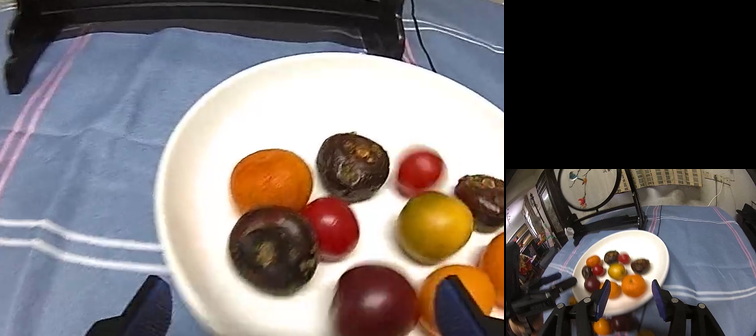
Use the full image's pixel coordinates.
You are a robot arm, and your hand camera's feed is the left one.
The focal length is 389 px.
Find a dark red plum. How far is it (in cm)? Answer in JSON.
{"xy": [375, 305], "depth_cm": 15.2}
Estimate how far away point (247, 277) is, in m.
0.178
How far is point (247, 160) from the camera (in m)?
0.199
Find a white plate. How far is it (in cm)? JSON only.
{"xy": [283, 93], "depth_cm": 27.2}
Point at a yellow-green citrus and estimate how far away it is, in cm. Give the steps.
Position in the image: (436, 227)
Opposite edges: (405, 254), (459, 200)
Apparent size = sqrt((459 - 405)**2 + (254 - 200)**2) = 76 px
Physical size ~ 4.0 cm
Distance from the camera = focal length * physical size / apparent size = 389 * 4.0 / 76 = 20.5 cm
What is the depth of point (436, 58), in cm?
38.1
